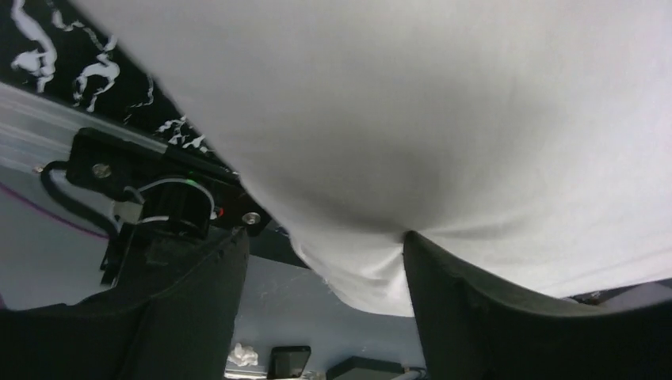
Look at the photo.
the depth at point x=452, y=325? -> around 8.4 centimetres
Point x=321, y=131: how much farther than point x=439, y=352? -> around 3.7 centimetres
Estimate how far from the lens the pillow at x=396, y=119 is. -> around 13.1 centimetres
